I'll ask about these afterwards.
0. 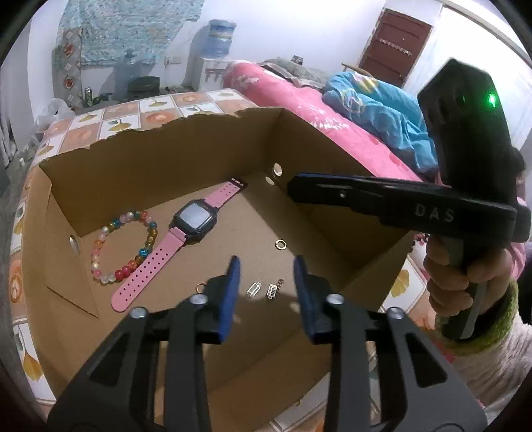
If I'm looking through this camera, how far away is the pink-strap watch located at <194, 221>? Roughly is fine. 215 millimeters
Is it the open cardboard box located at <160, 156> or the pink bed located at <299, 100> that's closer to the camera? the open cardboard box
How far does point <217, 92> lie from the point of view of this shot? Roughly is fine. 514 millimeters
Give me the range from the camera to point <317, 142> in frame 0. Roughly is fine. 233 millimeters
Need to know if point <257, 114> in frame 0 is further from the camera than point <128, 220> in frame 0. yes
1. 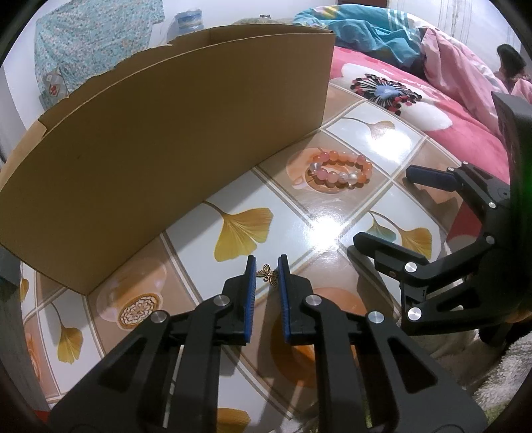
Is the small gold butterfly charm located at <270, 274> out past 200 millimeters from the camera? no
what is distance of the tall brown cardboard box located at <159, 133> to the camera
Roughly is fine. 95 millimeters
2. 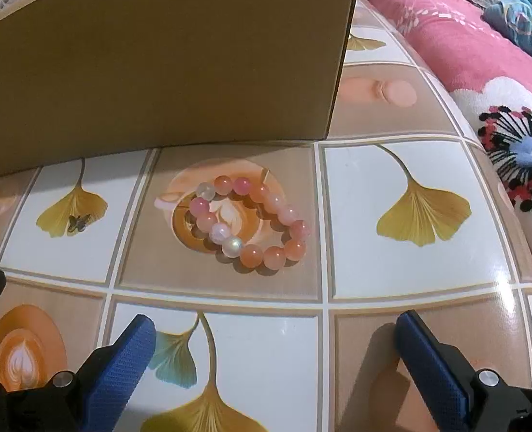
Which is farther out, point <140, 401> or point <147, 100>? point <147, 100>
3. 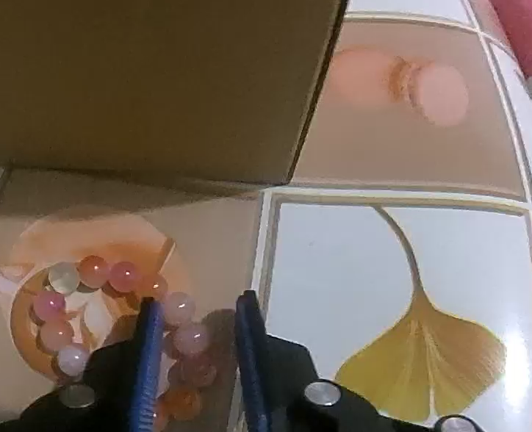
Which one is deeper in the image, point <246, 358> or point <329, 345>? point <329, 345>
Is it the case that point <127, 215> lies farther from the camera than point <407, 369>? yes
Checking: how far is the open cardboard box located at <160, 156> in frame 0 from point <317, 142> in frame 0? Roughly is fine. 181 millimeters
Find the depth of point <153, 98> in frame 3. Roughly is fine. 116 millimeters
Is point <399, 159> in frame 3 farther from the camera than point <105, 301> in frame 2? yes
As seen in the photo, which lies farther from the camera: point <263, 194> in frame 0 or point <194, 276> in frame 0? point <263, 194> in frame 0
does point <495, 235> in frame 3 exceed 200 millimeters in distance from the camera no
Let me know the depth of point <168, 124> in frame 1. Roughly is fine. 95 millimeters
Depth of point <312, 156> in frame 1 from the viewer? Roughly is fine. 191 millimeters
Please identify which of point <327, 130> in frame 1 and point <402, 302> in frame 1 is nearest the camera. point <402, 302> in frame 1
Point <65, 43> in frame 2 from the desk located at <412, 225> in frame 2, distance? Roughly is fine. 193 millimeters
